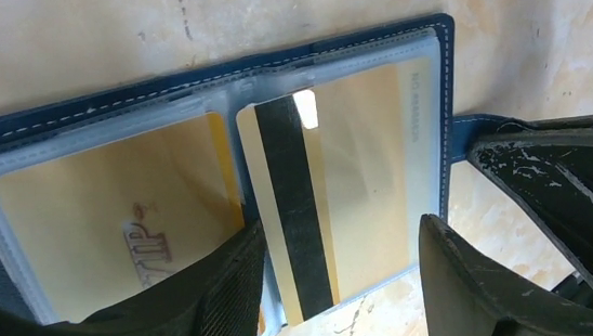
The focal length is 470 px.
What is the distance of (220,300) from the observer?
93mm

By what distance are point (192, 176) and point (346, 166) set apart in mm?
54

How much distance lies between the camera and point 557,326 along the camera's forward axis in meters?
0.060

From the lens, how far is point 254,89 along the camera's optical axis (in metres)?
0.139

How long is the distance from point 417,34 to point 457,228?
100 mm

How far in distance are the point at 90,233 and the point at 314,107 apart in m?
0.074

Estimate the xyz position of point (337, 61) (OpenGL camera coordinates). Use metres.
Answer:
(0.013, 0.034, -0.147)

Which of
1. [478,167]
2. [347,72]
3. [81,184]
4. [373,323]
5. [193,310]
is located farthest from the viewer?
[373,323]

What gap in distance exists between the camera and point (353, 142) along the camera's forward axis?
162 millimetres

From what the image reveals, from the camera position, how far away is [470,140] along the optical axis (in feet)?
0.627

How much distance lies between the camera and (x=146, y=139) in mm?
130

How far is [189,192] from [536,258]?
21.7 cm

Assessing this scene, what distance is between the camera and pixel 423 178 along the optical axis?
0.185 meters

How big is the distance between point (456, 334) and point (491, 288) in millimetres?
13

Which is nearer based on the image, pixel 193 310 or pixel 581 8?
pixel 193 310

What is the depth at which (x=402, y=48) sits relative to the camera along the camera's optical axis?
0.155 meters

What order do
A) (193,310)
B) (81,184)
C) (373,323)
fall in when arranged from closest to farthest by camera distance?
(193,310) → (81,184) → (373,323)

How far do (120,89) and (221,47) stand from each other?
0.094 feet

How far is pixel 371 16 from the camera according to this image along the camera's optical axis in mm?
151

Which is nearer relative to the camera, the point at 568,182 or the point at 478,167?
the point at 568,182

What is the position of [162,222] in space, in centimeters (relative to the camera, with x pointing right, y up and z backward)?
(-3.9, -1.6, -14.2)

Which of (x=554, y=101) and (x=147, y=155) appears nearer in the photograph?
(x=147, y=155)

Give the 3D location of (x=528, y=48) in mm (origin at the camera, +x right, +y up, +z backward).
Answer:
(100, 52, -192)
